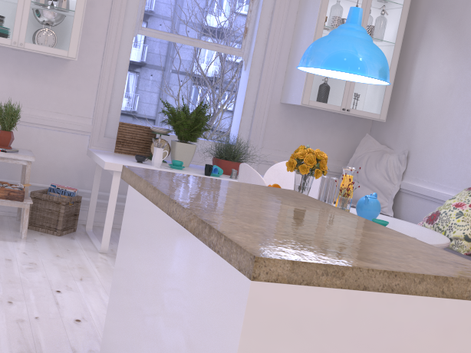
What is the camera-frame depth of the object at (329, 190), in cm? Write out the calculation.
Edge pixels: (332, 177), (327, 203)
True size parallel to the image plane ≈ 15.7 cm
Size in the image = √((332 - 327)² + (203 - 177)²) = 26 px
Focal length ≈ 680 px
Distance = focal length × true size / size in the image = 680 × 15.7 / 26 = 410.6 cm
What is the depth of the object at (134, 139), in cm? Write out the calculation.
Edge pixels: (116, 136), (152, 142)
True size parallel to the image plane ≈ 27.6 cm
Size in the image = √((152 - 116)² + (142 - 136)²) = 36 px
Distance = focal length × true size / size in the image = 680 × 27.6 / 36 = 521.3 cm
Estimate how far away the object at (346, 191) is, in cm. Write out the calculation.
Edge pixels: (351, 166), (342, 209)
True size parallel to the image plane ≈ 23.8 cm
Size in the image = √((351 - 342)² + (209 - 166)²) = 44 px
Distance = focal length × true size / size in the image = 680 × 23.8 / 44 = 367.8 cm
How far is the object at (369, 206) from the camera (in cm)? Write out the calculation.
Edge pixels: (371, 193), (371, 220)
True size parallel to the image plane ≈ 15.2 cm
Size in the image = 220 - 193 = 27 px
Distance = focal length × true size / size in the image = 680 × 15.2 / 27 = 382.8 cm
